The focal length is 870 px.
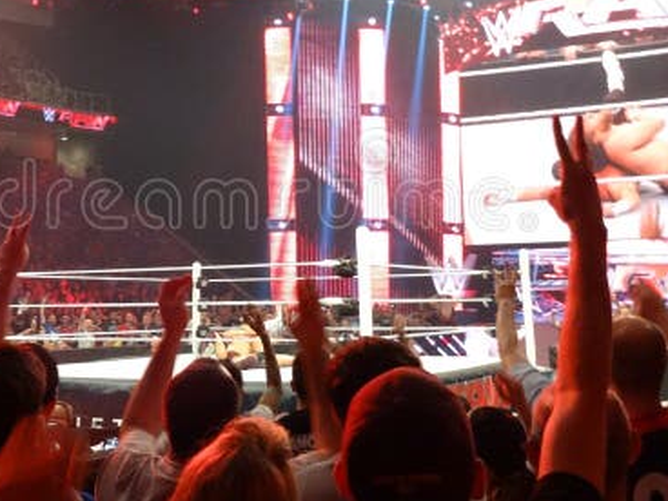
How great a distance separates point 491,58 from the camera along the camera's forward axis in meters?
16.0

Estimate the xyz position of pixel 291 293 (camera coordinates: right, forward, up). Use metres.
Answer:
(-0.78, 15.55, -0.74)

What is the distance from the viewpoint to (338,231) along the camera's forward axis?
16.3 m

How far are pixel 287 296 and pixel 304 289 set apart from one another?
43.0 ft

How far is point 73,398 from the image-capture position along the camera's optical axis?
7426mm

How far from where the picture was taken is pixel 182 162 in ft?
61.1

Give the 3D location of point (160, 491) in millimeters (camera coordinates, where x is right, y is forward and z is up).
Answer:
(-465, 2352, -636)

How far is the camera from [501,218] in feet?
51.6

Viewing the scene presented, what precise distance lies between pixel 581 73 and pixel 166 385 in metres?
13.9

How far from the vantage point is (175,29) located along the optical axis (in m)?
18.6

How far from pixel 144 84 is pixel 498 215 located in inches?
342

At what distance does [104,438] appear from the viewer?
6.90 meters

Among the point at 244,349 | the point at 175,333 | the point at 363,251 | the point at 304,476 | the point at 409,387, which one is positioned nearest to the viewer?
the point at 409,387

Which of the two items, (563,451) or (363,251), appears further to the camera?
(363,251)

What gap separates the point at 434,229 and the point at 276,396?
1237 centimetres

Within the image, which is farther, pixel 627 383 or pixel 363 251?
pixel 363 251

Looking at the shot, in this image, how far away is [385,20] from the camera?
16.3 metres

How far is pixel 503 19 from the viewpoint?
15.9 meters

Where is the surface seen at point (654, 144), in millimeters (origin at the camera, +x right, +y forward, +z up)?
(5130, 14453, 1740)

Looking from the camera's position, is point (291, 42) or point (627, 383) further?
point (291, 42)

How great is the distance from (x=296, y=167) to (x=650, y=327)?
1388 centimetres

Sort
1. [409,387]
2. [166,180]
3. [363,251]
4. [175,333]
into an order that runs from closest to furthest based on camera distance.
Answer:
[409,387] < [175,333] < [363,251] < [166,180]

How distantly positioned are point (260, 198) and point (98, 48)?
6627 millimetres
